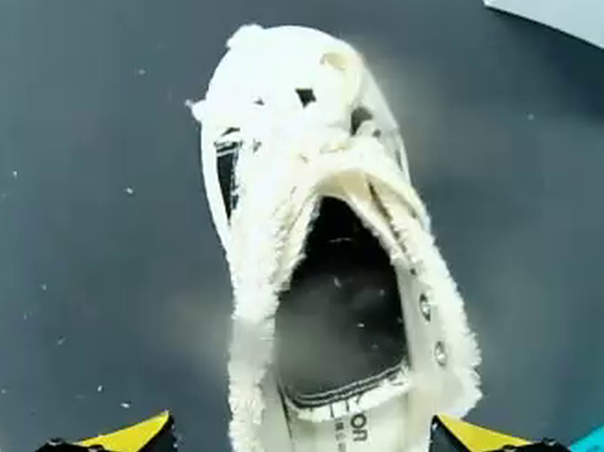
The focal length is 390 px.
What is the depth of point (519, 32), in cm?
21.7
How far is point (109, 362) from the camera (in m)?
0.193
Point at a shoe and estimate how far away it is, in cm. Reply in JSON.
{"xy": [351, 336], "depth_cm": 14.3}
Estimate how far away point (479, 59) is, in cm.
21.3
